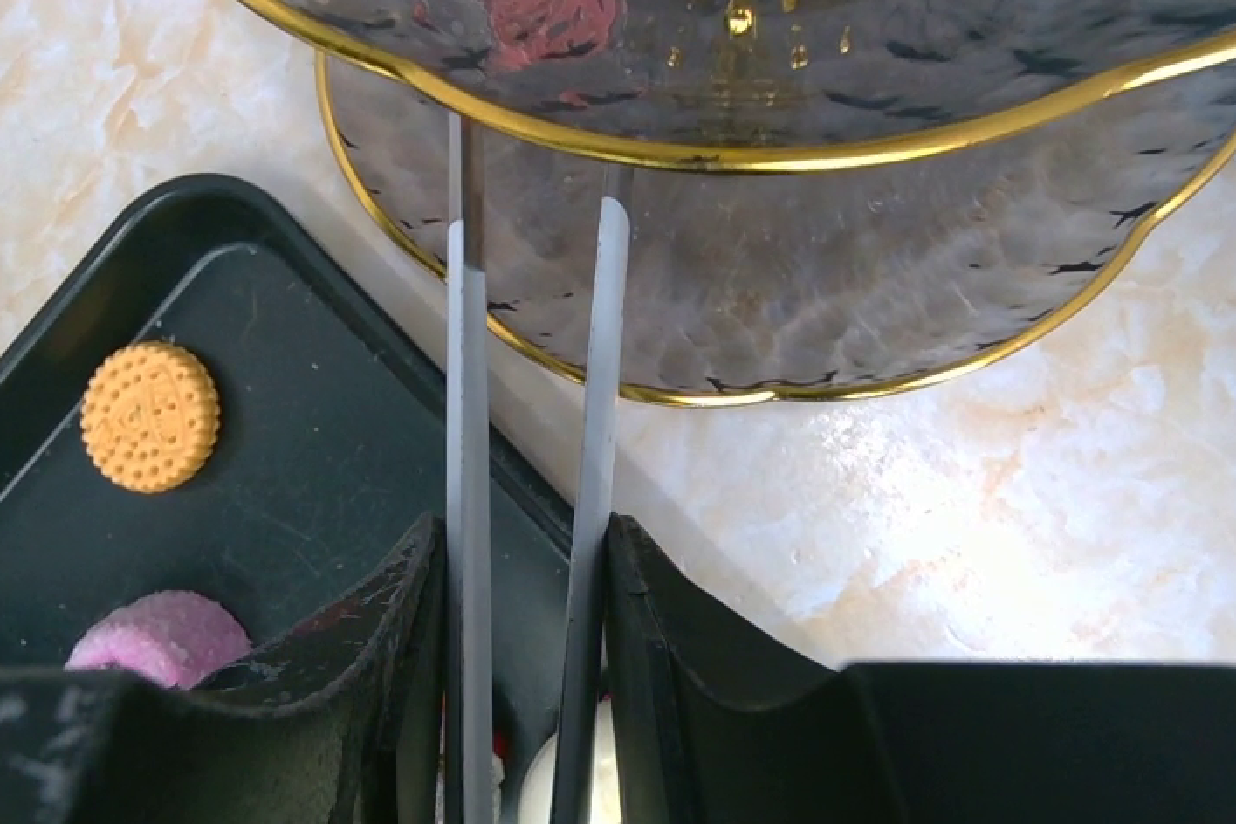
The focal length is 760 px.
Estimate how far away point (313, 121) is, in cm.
24.6
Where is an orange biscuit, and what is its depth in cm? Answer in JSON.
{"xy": [147, 423], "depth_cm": 24.0}
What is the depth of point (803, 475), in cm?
21.3
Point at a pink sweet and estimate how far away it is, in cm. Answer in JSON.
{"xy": [168, 638], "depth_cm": 22.4}
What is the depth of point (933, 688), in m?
0.04
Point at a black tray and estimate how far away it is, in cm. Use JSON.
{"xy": [4, 545], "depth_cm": 26.5}
